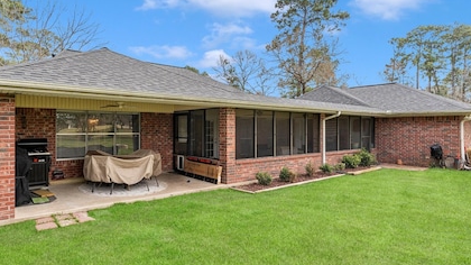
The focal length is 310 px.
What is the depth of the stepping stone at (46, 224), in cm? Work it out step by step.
Edges: (35, 225), (57, 225)
Physical size ≈ 36.7 cm
Apparent size = 57 - 35 = 22 px
Distance from the camera = focal length · physical size / apparent size = 310 · 36.7 / 22 = 517.1 cm
